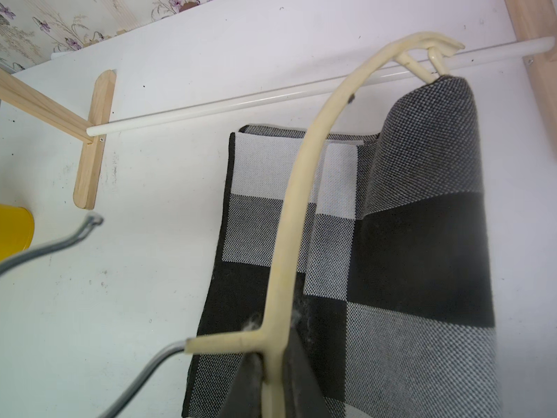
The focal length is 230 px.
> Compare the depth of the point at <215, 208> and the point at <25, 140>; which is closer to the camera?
point at <215, 208>
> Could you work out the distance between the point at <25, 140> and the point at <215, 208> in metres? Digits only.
0.422
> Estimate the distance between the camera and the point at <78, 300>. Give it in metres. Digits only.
0.321
